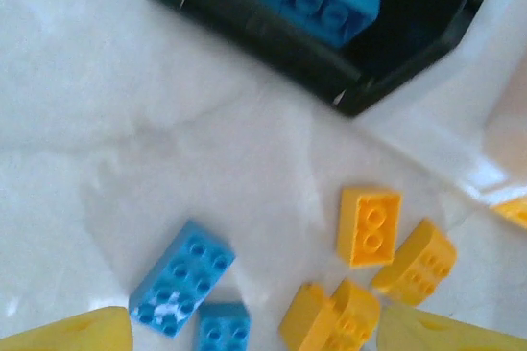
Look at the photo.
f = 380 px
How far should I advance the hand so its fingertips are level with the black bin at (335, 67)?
120 millimetres
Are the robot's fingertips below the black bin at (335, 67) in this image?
yes
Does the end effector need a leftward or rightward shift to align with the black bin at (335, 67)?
right
